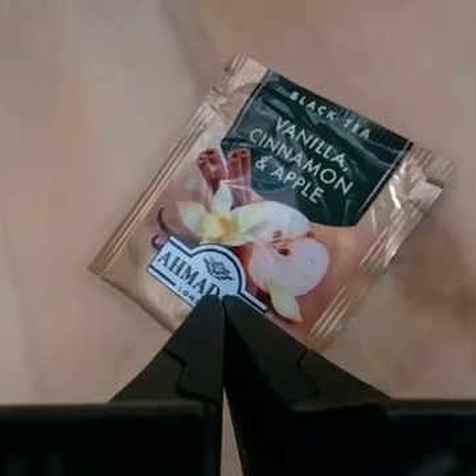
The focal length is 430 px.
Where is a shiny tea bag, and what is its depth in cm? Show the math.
Position in the image: (288, 197)
Edges: (172, 152), (368, 286)
Size in pixels = sqrt((368 - 172)**2 + (286 - 152)**2) = 237 px
Real size ~ 5.8 cm
Depth = focal length * real size / size in pixels = 430 * 5.8 / 237 = 10.5 cm
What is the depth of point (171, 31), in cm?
12.8
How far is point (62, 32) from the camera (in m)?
0.141
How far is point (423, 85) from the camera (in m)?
0.103
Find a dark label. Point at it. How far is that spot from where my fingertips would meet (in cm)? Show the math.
Where the fingertips would meet: pixel (228, 311), depth ~ 10.9 cm
Dark label: pixel (327, 156), depth ~ 10.0 cm
Forward = object depth - fingertip depth = 10.0 - 10.9 = -0.9 cm
Right of the fingertips ~ 2.2 cm
Down from the fingertips ~ -3.8 cm
Distance = sqrt(forward**2 + right**2 + down**2) = sqrt((-0.9)**2 + 2.2**2 + (-3.8)**2) = 4.5 cm
